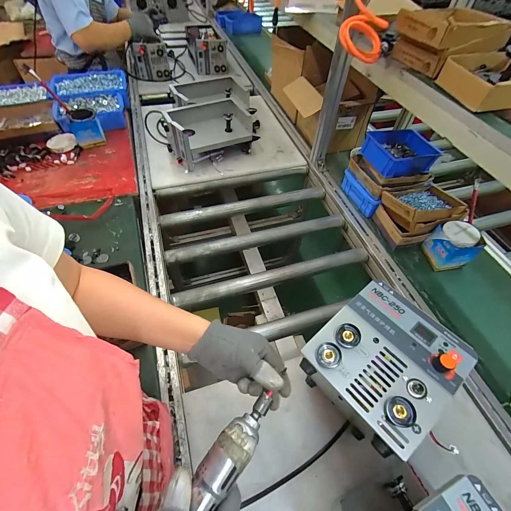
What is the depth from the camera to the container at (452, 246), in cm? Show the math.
Edges: (427, 260), (479, 231)
True size parallel to the image plane ≈ 16.7 cm
Size in pixels = √((479 - 427)² + (260 - 231)²) = 60 px
Focal length ≈ 270 px
Depth = focal length · true size / size in pixels = 270 · 16.7 / 60 = 75.2 cm
